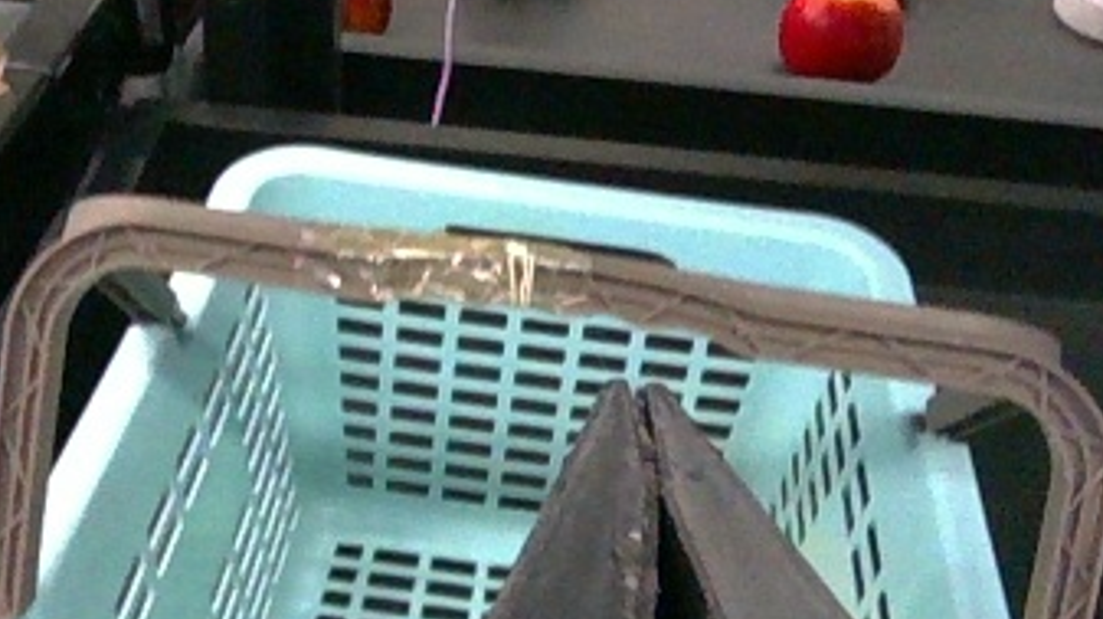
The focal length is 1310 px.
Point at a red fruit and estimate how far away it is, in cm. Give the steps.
Location: (842, 24)
Endpoints: (780, 26), (901, 26)
Apparent span = 901 - 780 = 121 px
Real span ≈ 9.3 cm
Distance from the camera = focal length * real span / apparent span = 1310 * 9.3 / 121 = 100.7 cm
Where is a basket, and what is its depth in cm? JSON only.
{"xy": [306, 469], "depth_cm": 64.2}
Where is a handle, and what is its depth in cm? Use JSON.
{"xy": [122, 237], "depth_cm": 33.8}
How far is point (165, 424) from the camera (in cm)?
45.3
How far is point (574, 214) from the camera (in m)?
0.562
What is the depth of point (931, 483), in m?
0.418
